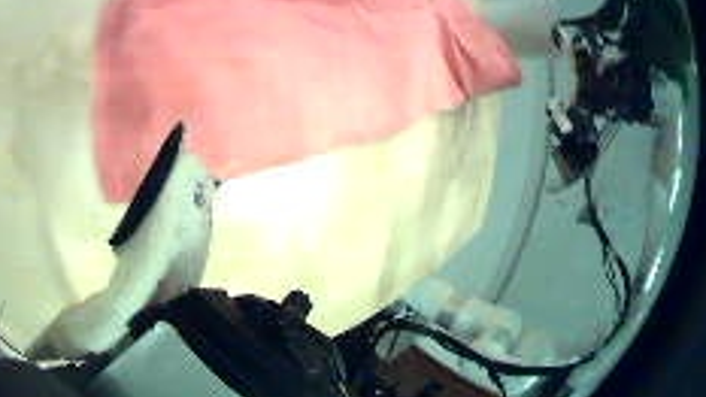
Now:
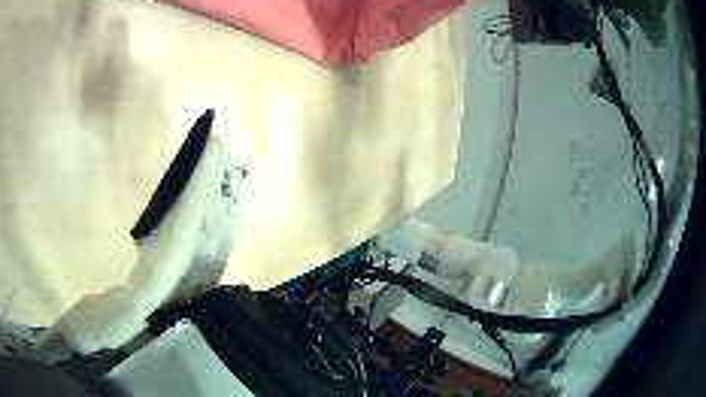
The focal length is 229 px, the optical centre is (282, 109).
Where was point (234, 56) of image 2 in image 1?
[273, 209]
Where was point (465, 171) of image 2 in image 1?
[495, 206]
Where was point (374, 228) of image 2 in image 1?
[396, 294]
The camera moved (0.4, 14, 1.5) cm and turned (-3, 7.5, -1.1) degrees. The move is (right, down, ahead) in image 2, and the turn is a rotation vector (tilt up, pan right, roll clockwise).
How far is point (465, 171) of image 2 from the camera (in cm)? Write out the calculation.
Same point in image 1: (495, 206)
Lens distortion: too large to triangulate
Depth ≈ 94.3 cm
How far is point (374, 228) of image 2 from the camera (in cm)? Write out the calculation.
Same point in image 1: (396, 294)
Lens distortion: too large to triangulate
Depth ≈ 38.9 cm
